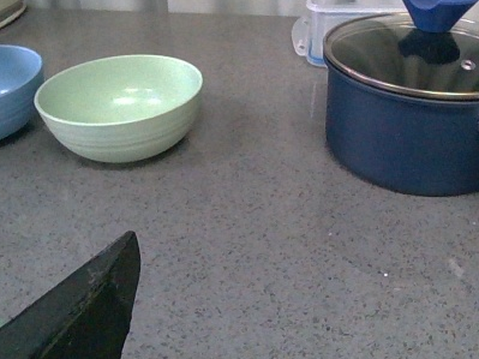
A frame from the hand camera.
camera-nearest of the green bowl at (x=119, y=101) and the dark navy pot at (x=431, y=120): dark navy pot
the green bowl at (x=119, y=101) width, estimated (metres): 0.117
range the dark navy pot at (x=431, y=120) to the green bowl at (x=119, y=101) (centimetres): 29.2
